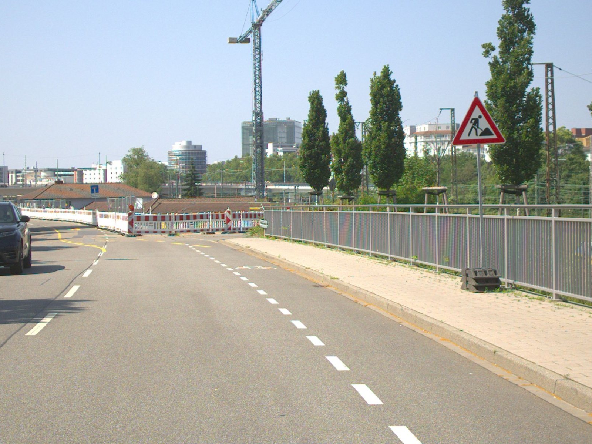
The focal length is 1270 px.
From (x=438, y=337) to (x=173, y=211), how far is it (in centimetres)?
4775

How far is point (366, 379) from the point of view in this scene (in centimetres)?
1112

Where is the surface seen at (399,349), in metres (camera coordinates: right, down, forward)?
(1.09, 1.34, 13.44)

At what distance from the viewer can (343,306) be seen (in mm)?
18881

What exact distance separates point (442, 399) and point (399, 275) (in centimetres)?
1377

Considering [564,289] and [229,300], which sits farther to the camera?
[229,300]

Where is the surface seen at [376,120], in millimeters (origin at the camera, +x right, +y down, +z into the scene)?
(2503, -3161, 39582)

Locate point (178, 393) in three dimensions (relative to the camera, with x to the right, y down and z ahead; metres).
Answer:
(-0.94, 1.37, 10.15)

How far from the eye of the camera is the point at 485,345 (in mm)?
13024

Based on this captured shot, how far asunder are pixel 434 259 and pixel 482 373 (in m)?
14.5

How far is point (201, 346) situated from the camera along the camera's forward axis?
13.5m

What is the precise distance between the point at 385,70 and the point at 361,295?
63.0ft

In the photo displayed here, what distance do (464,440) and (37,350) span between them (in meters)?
6.26

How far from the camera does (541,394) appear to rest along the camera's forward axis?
1027 centimetres

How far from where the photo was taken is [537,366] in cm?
1119

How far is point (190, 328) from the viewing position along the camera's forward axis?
15461 millimetres

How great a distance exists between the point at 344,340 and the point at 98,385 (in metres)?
4.19

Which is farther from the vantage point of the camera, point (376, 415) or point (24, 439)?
point (376, 415)

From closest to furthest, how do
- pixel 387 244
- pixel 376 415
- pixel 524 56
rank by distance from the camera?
pixel 376 415
pixel 524 56
pixel 387 244

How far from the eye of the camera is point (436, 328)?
1550cm

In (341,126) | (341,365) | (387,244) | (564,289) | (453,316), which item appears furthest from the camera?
(341,126)

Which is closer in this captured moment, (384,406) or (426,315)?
(384,406)

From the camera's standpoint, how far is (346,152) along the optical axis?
153ft
